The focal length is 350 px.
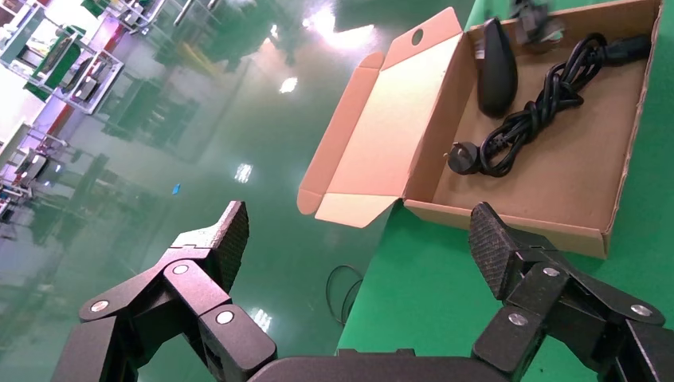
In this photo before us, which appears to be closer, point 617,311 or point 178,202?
point 617,311

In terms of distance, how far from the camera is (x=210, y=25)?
3.763 meters

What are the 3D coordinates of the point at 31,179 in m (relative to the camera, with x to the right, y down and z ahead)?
(-4.512, -0.165, 5.087)

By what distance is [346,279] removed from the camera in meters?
1.422

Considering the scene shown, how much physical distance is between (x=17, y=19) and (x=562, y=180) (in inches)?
237.90

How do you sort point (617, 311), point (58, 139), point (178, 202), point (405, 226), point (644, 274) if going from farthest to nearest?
1. point (58, 139)
2. point (178, 202)
3. point (405, 226)
4. point (644, 274)
5. point (617, 311)

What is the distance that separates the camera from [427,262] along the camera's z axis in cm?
37.8

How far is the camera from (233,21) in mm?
3449

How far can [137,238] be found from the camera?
2632 mm

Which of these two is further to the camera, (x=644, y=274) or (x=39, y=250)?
(x=39, y=250)

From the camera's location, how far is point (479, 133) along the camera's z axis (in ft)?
1.345

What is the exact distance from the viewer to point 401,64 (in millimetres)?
517

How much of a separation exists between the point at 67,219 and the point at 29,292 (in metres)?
0.758

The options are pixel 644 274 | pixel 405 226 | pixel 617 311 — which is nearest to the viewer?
pixel 617 311

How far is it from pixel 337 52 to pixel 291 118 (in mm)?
505

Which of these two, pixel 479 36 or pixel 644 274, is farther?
pixel 479 36

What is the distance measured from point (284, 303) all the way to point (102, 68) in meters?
5.135

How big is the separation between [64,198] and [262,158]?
325.3 centimetres

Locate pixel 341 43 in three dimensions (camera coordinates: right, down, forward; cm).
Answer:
(2.8, -93.0, 219.0)

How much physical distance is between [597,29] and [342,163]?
33.3 centimetres

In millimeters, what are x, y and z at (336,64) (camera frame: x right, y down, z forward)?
(-2, -775, 2126)

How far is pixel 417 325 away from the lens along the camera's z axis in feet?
1.168

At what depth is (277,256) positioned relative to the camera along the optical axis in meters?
1.715
